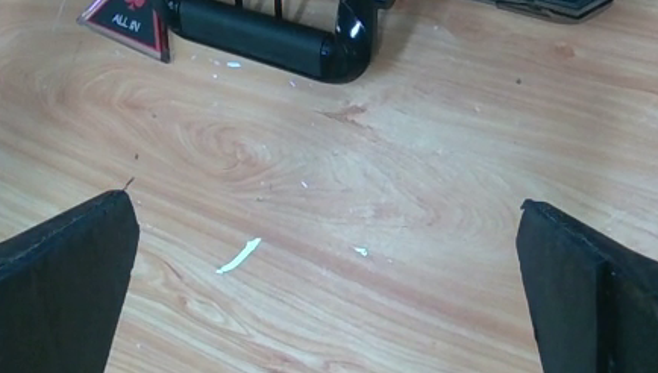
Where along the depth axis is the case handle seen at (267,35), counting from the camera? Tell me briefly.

Roughly 32.7 centimeters from the viewpoint.

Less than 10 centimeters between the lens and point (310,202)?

no

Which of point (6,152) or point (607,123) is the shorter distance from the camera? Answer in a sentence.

Pretty sure it's point (607,123).

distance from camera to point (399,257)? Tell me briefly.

About 33.2 centimeters.

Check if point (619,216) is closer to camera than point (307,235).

yes

